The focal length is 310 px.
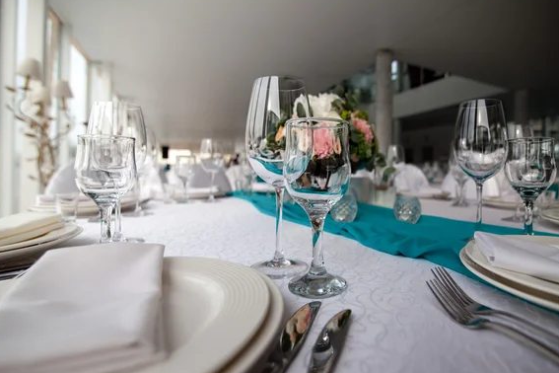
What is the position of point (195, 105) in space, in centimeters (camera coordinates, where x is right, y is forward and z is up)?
(-340, 1277, 331)

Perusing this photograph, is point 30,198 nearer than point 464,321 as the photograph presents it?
No

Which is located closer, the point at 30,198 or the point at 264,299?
the point at 264,299

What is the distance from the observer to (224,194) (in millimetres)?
1770

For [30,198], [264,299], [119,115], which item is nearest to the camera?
[264,299]

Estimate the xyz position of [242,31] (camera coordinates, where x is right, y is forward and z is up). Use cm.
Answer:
(-66, 553, 275)

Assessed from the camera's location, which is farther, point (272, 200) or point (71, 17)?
point (71, 17)

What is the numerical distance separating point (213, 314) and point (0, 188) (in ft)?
15.2

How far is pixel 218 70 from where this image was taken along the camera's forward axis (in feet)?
25.9

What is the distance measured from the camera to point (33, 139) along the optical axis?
4.24 metres

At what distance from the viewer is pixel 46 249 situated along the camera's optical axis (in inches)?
23.3

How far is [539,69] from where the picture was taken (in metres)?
8.26

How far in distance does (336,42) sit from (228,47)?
7.12 ft

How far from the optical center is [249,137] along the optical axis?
24.0 inches

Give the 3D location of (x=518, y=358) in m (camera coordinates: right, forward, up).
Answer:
(0.21, 0.27, -0.15)

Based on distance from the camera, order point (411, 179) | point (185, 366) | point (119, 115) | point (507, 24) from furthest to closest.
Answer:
point (507, 24)
point (411, 179)
point (119, 115)
point (185, 366)

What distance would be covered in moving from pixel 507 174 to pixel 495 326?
47cm

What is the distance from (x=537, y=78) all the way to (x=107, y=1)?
36.4ft

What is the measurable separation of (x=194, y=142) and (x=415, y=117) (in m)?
17.4

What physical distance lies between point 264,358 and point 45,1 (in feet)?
18.3

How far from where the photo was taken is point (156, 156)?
58.5 inches

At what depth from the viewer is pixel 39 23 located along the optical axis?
410cm

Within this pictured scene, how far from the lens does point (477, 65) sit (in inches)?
304
